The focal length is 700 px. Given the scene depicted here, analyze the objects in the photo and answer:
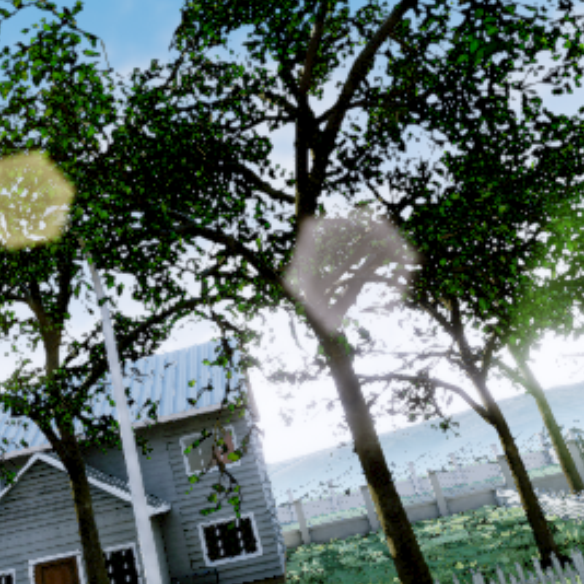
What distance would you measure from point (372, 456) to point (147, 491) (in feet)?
47.4

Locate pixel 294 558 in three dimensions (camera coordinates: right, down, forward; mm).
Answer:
(-320, 11189, 31403)

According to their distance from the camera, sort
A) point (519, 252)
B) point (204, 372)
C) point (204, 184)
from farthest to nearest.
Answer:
point (204, 372) → point (204, 184) → point (519, 252)

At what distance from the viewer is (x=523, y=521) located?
30.4 meters

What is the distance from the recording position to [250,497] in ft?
83.6

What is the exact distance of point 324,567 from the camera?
2787cm

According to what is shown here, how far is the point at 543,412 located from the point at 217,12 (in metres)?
28.6

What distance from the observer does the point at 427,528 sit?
32.8 m

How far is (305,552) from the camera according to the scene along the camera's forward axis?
3355cm

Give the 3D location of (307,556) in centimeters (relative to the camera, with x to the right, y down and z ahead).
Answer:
(23, 1122, 3186)

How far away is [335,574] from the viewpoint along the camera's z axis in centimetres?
2573

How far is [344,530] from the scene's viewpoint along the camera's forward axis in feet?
119

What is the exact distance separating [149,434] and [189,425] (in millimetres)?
1502

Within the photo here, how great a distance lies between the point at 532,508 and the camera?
20113 millimetres

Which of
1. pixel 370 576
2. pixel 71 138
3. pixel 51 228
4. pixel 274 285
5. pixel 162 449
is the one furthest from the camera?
pixel 162 449

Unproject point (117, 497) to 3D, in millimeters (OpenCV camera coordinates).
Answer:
(-5817, 6551, 22494)

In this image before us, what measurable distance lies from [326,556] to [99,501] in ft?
39.3

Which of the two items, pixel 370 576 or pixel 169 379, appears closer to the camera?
pixel 370 576

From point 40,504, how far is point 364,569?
1112 centimetres

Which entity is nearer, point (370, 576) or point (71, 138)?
point (71, 138)

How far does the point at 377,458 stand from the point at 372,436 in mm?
382

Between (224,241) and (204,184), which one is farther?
(204,184)

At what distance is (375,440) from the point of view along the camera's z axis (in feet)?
44.2
